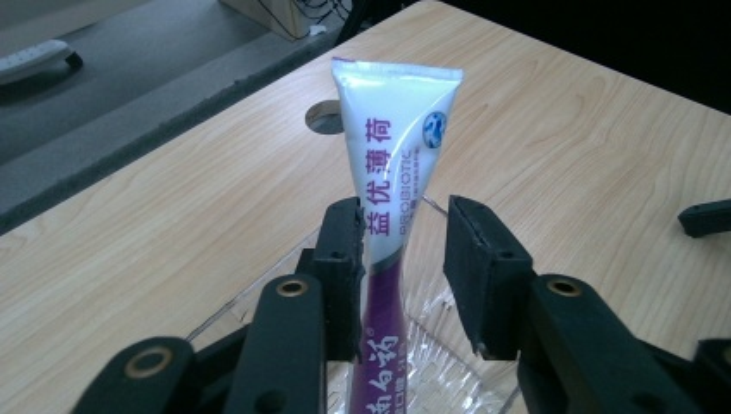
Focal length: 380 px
Is the tube at (392, 163) less than 220mm away from where the picture was taken? -> yes
Tell me if the point at (242, 64) is beyond 600mm from the camera. -> yes
Given 340mm, is the point at (128, 263) nearer the camera than that? -> yes
Checking: how far is the point at (521, 49) from my camera right now? Report lengths in millimeters. Digits only. -> 411
I'm checking: the point at (528, 150) further than 640mm from the camera? -> no
Checking: how far is the point at (307, 119) from my camera right now? Report lengths in millimeters. Digits only. -> 355
What is the true 3D distance from the point at (242, 64) to the tube at (392, 163)? Report lengths in millimeters. Digits only. -> 1513
How far is the point at (550, 59) from the point at (506, 56)? Report lengths in millimeters. Digits only. -> 47
